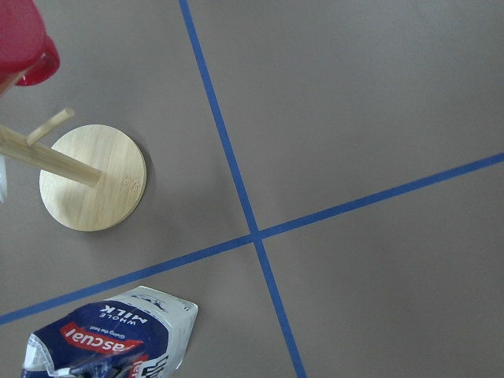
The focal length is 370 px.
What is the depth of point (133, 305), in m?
0.311
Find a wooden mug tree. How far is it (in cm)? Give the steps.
Position in the image: (93, 173)
Endpoints: (40, 190), (115, 128)
Size in pixels = √((115 − 40)² + (190 − 128)²) = 97 px
Physical size ≈ 11.5 cm
Depth = focal length × physical size / size in pixels = 370 × 11.5 / 97 = 43.9 cm
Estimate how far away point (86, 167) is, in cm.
40.1
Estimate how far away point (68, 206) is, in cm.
42.6
